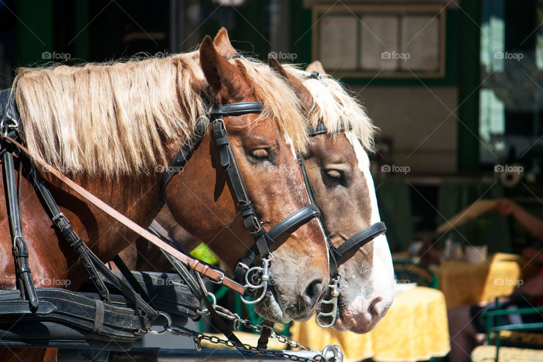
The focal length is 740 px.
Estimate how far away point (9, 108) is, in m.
1.774
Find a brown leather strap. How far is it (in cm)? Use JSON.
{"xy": [134, 226], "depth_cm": 179.7}
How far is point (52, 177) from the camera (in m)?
1.790
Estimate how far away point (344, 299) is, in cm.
224.6
